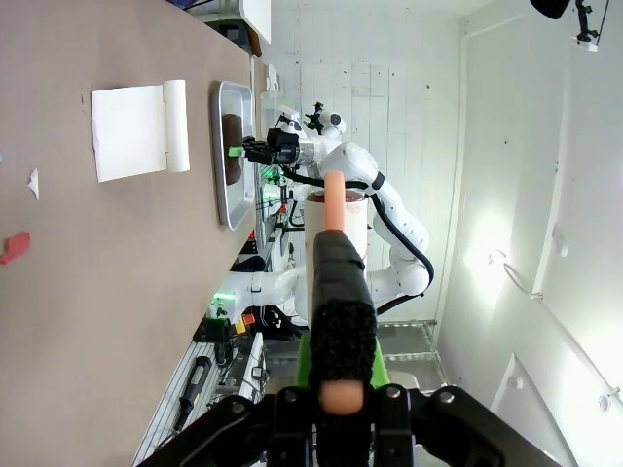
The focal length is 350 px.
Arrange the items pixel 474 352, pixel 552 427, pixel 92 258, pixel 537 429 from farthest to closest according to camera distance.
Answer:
pixel 474 352 > pixel 537 429 > pixel 552 427 > pixel 92 258

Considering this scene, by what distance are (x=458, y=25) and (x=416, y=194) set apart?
206.9 cm

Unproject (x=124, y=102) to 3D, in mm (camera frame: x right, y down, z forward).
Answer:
(-206, -150, 332)

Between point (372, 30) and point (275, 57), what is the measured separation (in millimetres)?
1121

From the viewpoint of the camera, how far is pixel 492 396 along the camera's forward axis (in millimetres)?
2715

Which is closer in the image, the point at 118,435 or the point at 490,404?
the point at 118,435

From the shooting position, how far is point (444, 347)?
13.204 feet

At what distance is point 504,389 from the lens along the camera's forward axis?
251.9 centimetres

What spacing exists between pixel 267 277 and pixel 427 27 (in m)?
3.622

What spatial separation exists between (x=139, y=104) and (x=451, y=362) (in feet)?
13.695

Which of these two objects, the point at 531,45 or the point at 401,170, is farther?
the point at 401,170

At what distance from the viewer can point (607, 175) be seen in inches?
58.14

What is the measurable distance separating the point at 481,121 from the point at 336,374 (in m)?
3.688

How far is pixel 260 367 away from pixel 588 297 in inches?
74.92

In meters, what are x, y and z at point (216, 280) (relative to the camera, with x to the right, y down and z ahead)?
(-0.217, 0.096, 0.788)

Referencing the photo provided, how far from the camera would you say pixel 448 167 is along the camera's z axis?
3.741 metres

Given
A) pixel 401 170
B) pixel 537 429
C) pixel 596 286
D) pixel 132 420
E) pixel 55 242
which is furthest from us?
pixel 401 170

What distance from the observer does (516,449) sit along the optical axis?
6.6cm

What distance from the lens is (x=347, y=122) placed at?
3.724 m

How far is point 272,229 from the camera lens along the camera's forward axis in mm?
2476

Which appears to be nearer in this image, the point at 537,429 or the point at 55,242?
the point at 55,242

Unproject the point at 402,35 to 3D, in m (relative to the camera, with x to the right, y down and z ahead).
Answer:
(1.013, -2.259, 3.393)

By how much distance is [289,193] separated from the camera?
99.20 inches
